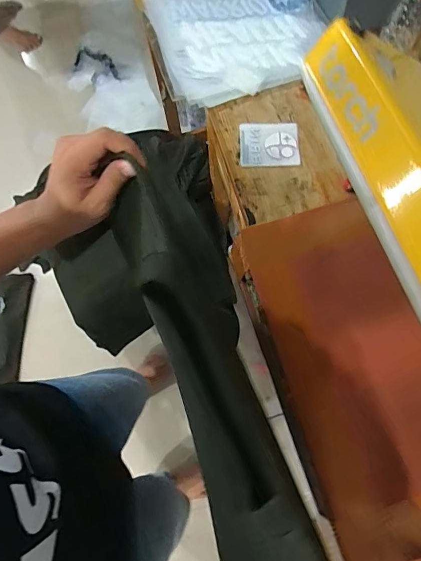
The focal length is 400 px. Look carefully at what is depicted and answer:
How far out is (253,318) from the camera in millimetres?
481

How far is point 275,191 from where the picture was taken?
0.657 metres

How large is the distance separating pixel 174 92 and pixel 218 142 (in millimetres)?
150

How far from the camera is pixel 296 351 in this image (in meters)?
0.459

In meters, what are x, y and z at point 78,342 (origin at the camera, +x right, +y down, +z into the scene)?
(-0.490, 0.231, 1.489)

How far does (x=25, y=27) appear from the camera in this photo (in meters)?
1.923

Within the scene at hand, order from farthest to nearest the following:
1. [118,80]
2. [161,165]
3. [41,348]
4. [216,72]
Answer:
[118,80] > [41,348] > [161,165] > [216,72]

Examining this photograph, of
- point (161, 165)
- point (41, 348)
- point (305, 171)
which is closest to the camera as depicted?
point (305, 171)

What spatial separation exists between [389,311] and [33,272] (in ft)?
4.453

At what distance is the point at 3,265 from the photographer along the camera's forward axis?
1.238 feet

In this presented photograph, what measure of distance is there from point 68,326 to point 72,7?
148.1 cm

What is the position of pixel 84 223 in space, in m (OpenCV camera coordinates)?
(-0.114, -0.052, 0.359)

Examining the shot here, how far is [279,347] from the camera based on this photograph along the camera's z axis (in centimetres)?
46.6

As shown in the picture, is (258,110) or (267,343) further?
(258,110)

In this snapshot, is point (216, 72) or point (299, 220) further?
point (216, 72)

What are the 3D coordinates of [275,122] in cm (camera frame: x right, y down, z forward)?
(11.7, -28.5, 69.9)

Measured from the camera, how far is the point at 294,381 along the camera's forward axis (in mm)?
454

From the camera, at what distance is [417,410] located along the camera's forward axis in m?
0.418

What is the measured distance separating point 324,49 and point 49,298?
1416mm

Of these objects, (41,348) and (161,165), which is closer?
(161,165)

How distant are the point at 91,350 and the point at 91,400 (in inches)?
38.90

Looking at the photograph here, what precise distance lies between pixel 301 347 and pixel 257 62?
1.826 ft

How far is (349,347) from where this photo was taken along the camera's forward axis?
442 mm
